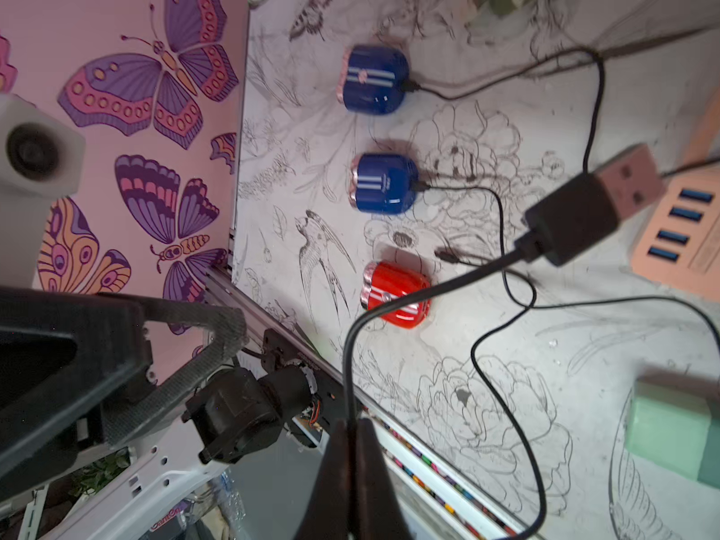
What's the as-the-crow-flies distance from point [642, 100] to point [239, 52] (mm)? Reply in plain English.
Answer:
Going straight from point [642, 100] to point [239, 52] covers 565 millimeters.
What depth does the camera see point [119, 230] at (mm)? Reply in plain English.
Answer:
From where the picture was taken, point [119, 230] is about 476 millimeters away.
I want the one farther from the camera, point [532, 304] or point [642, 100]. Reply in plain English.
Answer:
Between point [532, 304] and point [642, 100], the object deeper in the scene is point [532, 304].
